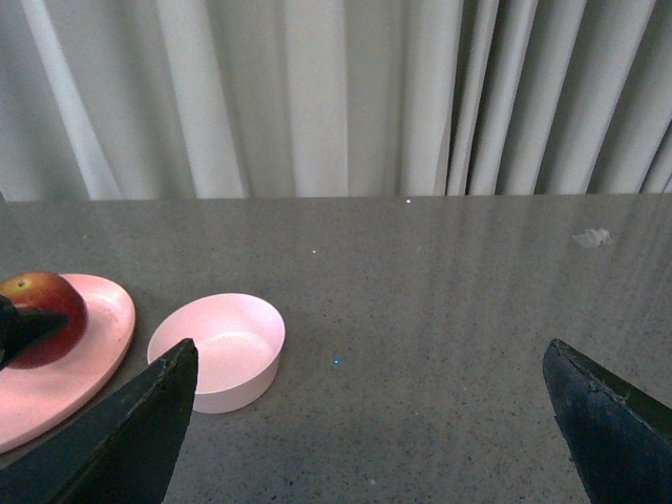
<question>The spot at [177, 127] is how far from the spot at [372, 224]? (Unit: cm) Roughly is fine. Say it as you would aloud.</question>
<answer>thirty-six centimetres</answer>
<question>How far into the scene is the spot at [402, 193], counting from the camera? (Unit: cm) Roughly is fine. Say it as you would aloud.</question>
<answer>seventy-three centimetres</answer>
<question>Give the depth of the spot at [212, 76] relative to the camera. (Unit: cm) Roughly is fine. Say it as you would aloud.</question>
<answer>sixty-two centimetres</answer>
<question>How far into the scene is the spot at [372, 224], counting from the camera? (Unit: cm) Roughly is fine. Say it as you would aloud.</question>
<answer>sixty-six centimetres</answer>
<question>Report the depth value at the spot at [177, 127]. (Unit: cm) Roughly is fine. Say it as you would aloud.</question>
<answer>sixty-nine centimetres</answer>
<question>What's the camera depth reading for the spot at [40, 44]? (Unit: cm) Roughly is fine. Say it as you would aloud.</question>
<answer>fifty-nine centimetres</answer>
